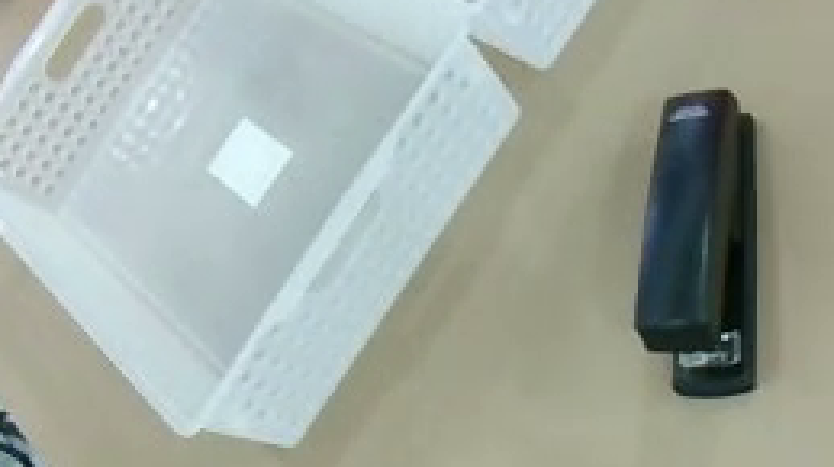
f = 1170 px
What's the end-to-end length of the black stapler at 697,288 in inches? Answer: Approximately 4.7 inches
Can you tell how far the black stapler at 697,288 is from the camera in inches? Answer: Approximately 16.2 inches
